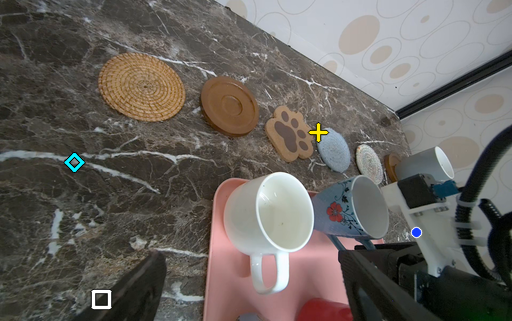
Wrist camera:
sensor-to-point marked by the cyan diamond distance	197 millimeters
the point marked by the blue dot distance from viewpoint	189 millimeters
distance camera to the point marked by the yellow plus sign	429 millimeters
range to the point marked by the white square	64 millimeters
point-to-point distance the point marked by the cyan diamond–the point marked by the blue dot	375 millimeters
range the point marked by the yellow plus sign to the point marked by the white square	434 millimeters
